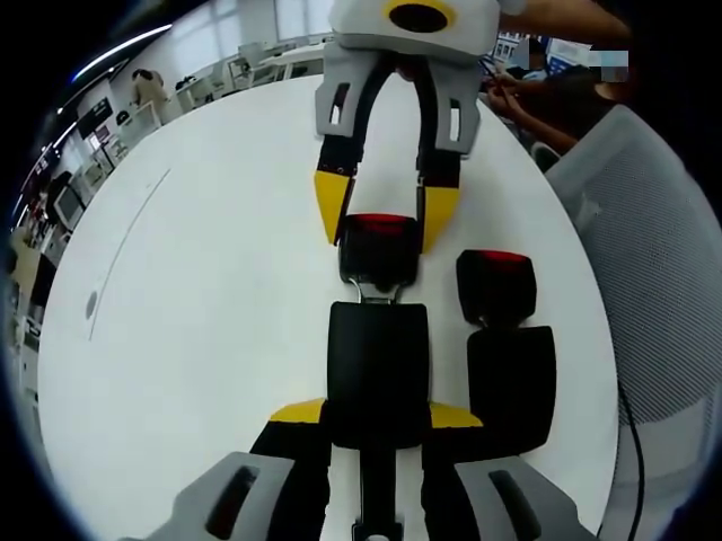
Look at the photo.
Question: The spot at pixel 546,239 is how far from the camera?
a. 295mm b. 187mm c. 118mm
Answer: b

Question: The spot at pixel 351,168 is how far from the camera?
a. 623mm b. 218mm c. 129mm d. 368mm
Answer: c

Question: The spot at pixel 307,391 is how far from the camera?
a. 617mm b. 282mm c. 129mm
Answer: c

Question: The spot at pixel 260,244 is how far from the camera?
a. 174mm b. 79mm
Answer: a

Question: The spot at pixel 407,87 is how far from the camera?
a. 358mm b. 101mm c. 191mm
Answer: a

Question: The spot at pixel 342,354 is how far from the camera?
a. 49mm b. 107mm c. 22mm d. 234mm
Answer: b

